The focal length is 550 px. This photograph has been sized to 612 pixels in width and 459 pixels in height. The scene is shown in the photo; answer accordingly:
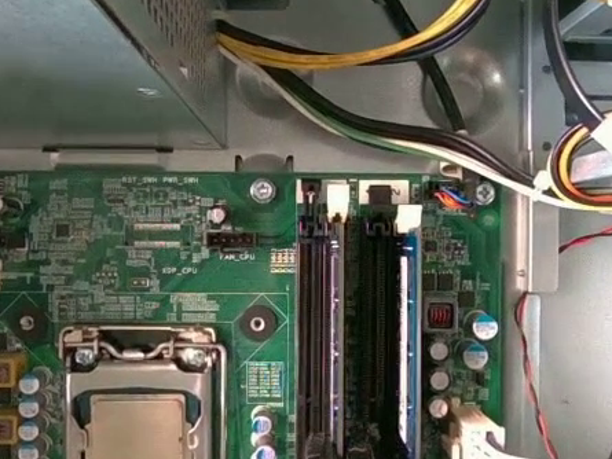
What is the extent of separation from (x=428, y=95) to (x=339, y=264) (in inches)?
2.90

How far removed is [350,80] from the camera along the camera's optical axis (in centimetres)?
19.1

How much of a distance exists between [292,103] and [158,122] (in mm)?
46

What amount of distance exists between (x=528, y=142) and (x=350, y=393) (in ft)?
0.345

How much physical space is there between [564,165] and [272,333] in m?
0.103

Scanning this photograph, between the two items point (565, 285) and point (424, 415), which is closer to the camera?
point (424, 415)

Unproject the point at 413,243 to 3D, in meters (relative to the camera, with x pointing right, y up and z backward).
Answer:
(0.031, -0.004, -0.160)

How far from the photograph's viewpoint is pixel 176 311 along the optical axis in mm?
178

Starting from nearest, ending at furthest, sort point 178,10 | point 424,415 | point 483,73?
1. point 178,10
2. point 424,415
3. point 483,73

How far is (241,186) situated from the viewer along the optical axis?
0.180m

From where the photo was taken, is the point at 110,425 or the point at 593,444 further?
the point at 593,444

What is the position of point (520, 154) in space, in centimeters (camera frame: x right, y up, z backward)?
(7.5, 2.6, -19.1)

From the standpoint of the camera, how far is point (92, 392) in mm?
173

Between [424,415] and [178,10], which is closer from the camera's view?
[178,10]

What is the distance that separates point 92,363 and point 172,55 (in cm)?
11.1

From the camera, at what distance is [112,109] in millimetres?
127

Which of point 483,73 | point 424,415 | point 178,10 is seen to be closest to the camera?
point 178,10

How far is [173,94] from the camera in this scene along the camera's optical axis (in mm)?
114

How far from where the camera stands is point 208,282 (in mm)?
179

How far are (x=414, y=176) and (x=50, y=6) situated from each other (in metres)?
0.130

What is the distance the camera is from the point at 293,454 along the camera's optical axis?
17.7 centimetres

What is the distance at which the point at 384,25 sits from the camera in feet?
0.629

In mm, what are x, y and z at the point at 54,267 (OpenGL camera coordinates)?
(-83, -12, -178)
